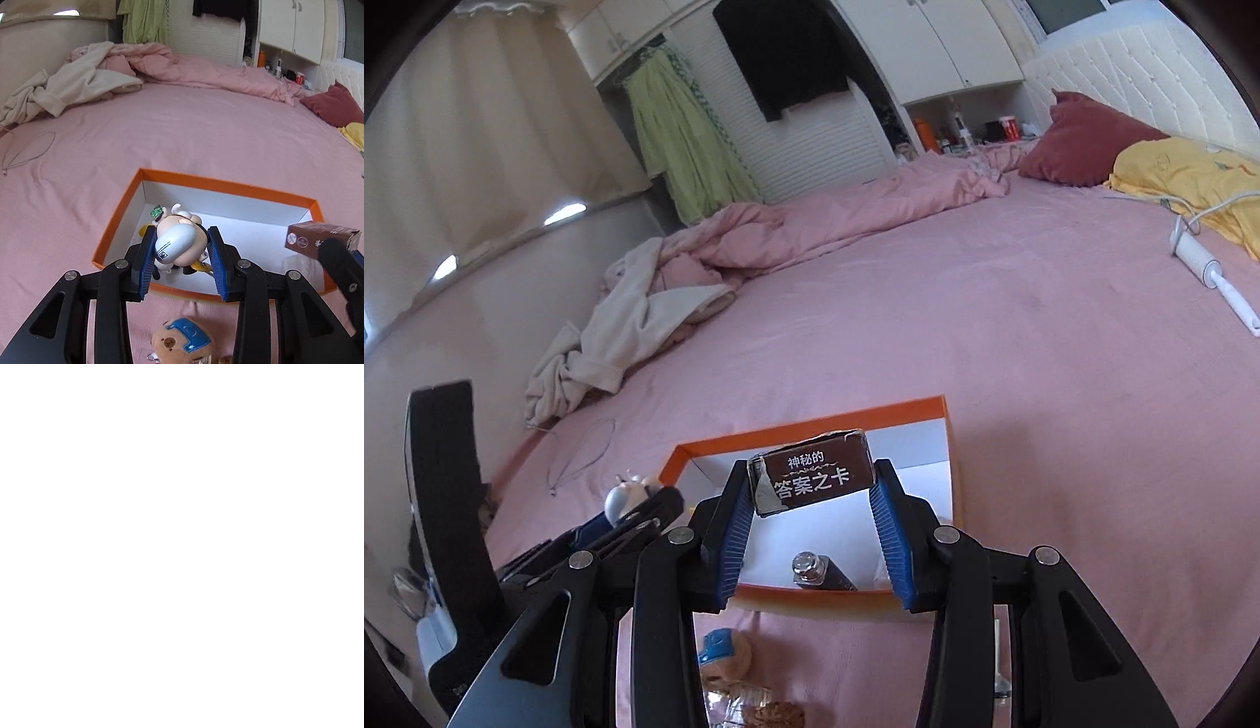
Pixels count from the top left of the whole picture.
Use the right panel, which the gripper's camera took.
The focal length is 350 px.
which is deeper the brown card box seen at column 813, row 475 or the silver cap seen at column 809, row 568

the silver cap

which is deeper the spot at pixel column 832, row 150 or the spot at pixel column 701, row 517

the spot at pixel column 832, row 150

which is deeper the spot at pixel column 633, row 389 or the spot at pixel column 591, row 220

the spot at pixel column 591, row 220

